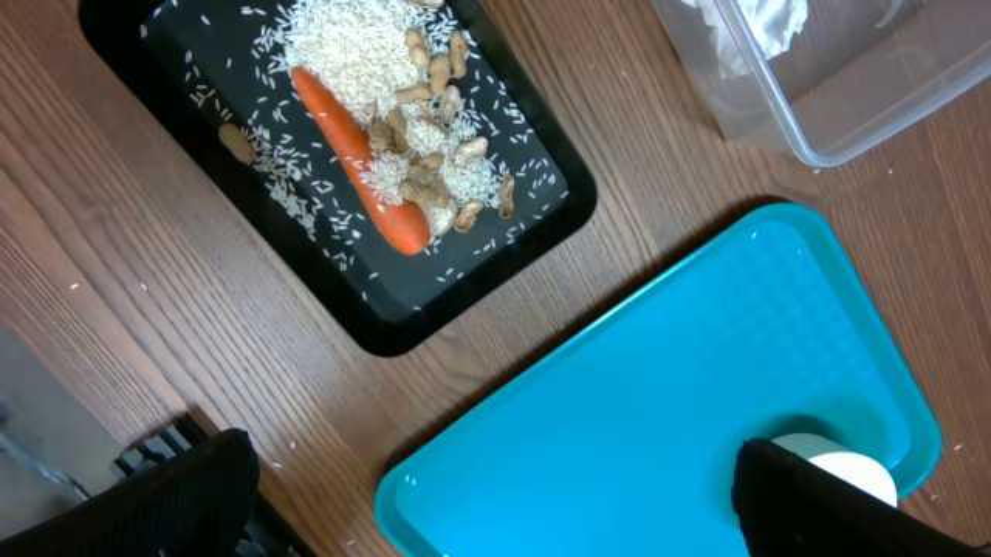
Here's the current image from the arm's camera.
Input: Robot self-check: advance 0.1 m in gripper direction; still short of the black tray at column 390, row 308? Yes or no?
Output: yes
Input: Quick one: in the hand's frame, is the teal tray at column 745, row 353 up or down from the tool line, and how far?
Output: down by 6.1 in
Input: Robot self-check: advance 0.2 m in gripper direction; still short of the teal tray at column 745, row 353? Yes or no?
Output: yes
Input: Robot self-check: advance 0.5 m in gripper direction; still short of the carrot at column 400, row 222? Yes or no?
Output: no
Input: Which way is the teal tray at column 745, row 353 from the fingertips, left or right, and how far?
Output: right by 7.8 in
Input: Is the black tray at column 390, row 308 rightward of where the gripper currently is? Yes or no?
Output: no
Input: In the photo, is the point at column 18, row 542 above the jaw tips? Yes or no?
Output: no
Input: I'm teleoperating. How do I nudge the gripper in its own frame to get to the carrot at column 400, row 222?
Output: left by 2.4 in / down by 1.4 in / forward by 9.3 in
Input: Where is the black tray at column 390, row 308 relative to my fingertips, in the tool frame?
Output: left by 3.0 in / down by 4.2 in / forward by 9.8 in
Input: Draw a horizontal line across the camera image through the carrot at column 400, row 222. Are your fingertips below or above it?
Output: below
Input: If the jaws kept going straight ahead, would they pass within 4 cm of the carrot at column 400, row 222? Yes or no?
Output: no
